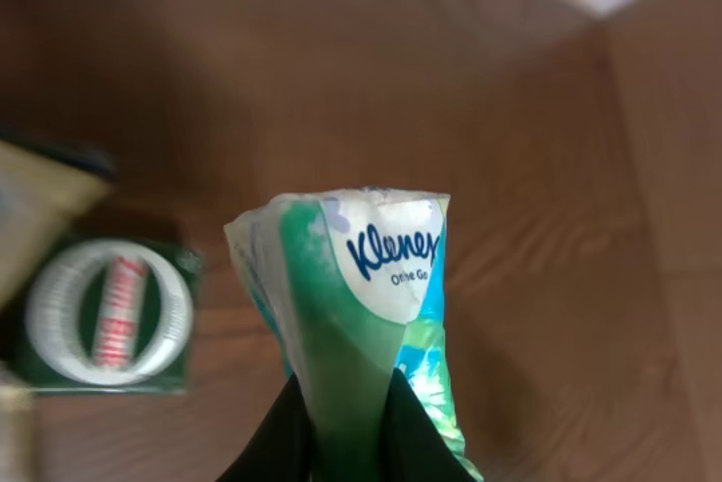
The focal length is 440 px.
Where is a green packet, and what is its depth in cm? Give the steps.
Position in the image: (107, 300)
Edge pixels: (102, 392), (110, 239)
Span in pixels = √((110 − 102)² + (392 − 239)²) = 153 px
Actual span ≈ 5.8 cm
Distance = focal length × actual span / span in pixels = 440 × 5.8 / 153 = 16.7 cm
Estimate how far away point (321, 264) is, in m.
0.078
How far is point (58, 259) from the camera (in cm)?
15.7
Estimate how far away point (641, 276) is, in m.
0.610
